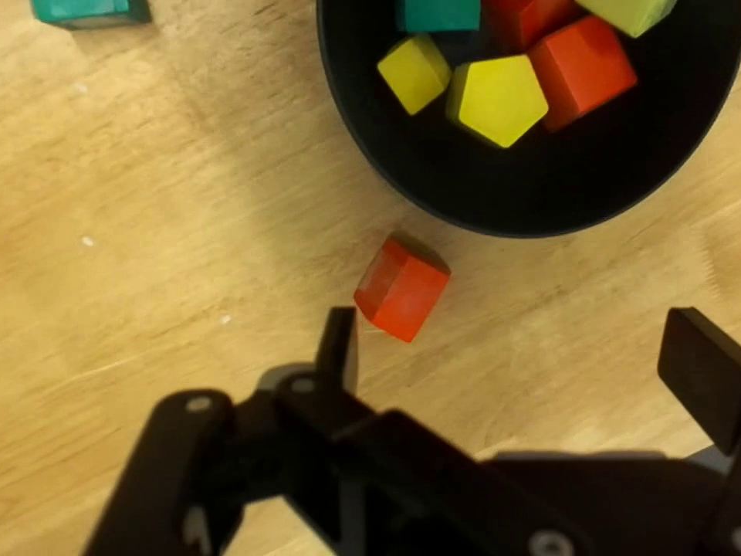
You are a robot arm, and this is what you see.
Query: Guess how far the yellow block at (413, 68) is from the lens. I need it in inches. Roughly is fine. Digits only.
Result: 10
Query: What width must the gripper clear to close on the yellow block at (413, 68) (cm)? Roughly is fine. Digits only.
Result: 3
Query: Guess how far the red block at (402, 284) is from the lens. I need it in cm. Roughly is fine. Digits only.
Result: 27
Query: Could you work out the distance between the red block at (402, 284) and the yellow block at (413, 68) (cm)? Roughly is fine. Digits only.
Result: 10
